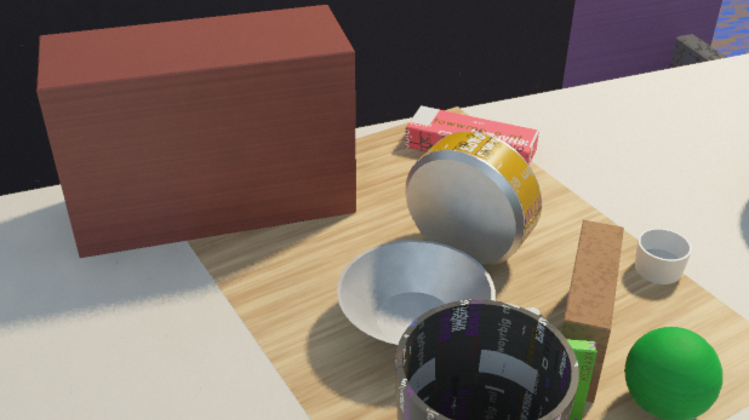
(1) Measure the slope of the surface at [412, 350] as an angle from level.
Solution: Around 88 deg
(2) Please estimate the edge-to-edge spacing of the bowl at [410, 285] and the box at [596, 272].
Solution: Around 0.040m
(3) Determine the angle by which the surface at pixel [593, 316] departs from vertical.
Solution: Around 90 deg
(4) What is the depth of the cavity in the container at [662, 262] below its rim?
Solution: Around 0.016m
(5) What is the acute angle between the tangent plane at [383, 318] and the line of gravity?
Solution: Around 88 deg
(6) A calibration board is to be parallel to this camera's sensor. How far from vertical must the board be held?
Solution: Around 37 deg
